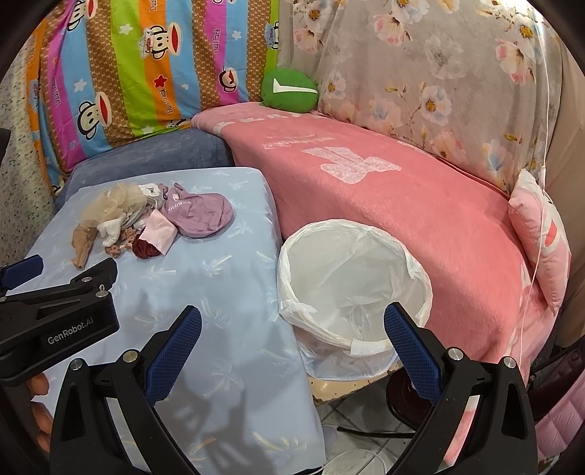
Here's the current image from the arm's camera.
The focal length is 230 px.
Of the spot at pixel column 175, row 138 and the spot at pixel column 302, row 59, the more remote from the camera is the spot at pixel column 302, row 59.
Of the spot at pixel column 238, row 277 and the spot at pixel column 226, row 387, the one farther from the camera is the spot at pixel column 238, row 277.
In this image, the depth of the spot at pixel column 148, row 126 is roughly 0.848 m.
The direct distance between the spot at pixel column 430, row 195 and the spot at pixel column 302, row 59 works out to 1.171 m.
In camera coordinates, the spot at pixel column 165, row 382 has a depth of 0.068 m.
